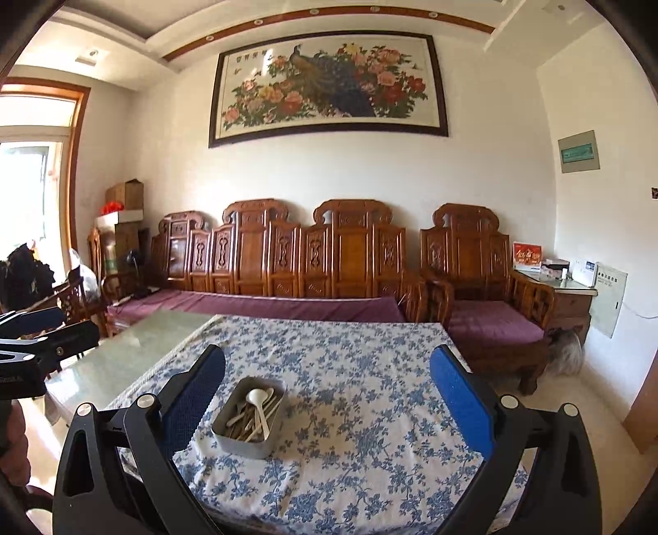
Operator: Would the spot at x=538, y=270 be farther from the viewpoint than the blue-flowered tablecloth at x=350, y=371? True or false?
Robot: True
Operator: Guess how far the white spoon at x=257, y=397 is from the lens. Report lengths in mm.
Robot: 520 mm
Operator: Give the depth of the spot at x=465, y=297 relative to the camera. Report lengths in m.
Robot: 1.539 m
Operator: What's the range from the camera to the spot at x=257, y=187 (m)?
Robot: 1.739 m
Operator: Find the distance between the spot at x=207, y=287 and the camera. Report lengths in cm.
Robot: 180.1 cm
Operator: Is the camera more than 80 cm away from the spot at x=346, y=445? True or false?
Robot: False
